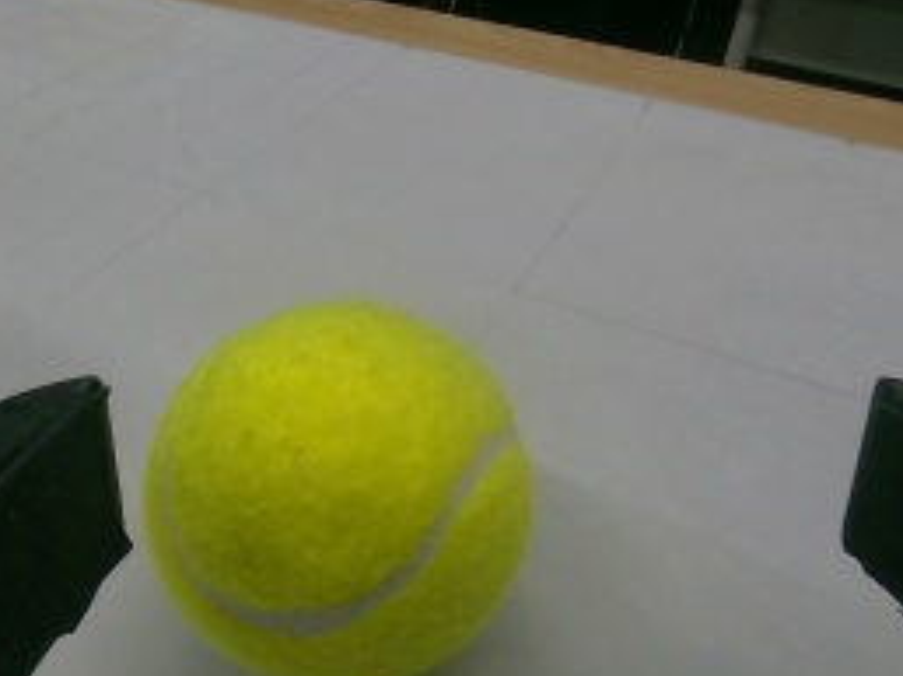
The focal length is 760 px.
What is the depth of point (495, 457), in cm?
11.9
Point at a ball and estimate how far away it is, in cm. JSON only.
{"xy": [337, 492], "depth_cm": 10.6}
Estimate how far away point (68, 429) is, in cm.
7.8
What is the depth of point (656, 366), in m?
0.213
